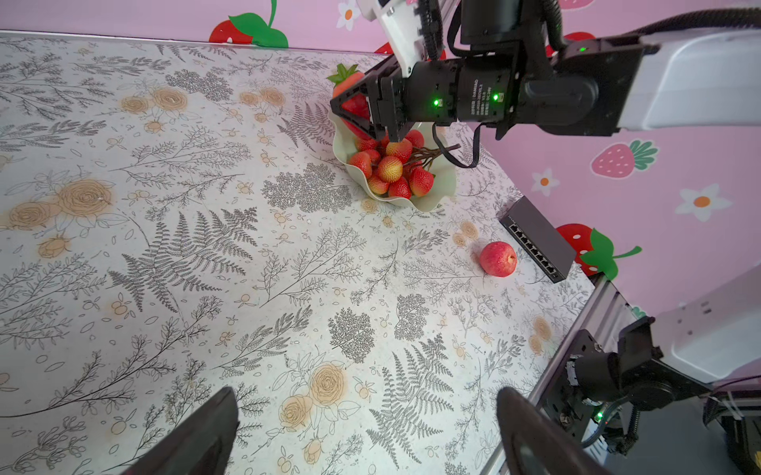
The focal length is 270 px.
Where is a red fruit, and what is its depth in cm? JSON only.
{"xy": [498, 258], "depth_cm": 42.8}
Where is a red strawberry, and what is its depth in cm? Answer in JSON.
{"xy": [421, 183], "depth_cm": 39.1}
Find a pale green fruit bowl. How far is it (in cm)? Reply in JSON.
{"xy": [345, 149], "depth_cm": 38.6}
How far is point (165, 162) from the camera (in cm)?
32.7
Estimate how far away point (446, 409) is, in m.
0.330
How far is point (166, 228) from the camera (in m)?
0.296
